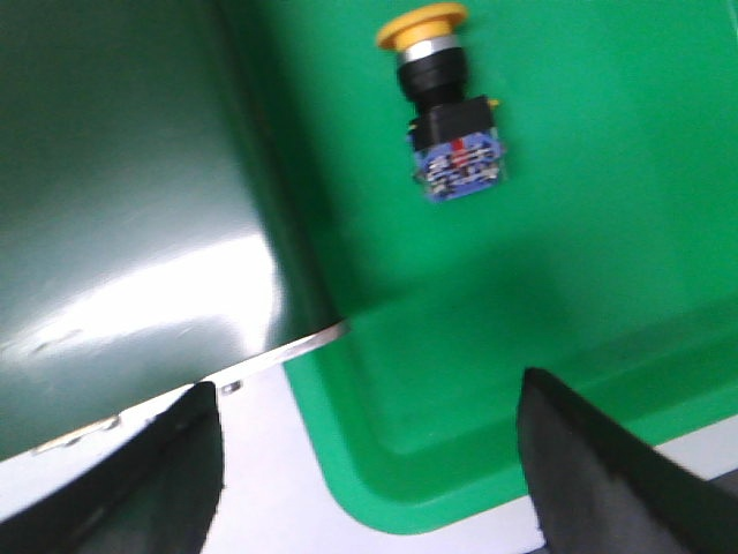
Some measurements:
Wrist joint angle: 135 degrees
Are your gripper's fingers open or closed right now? They are open, with a wide gap between the two dark tips.
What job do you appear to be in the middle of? I seem to be reaching toward a small part in a bin, perhaps to pick it up.
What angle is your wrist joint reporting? My wrist joint is reporting 135 degrees.
What's the distance between the surface at (471, 70) and the green tray at (392, 486)? Tell me briefly. I get 18.8 cm.
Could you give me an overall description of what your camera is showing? A green tray with a raised rim sits on a pale surface, and a small part with a yellow-orange cap, a black body and a blue and red base lies in it. A large, dark, shiny object fills the left side of the view. Two dark, blurry gripper tips show at the bottom edge.
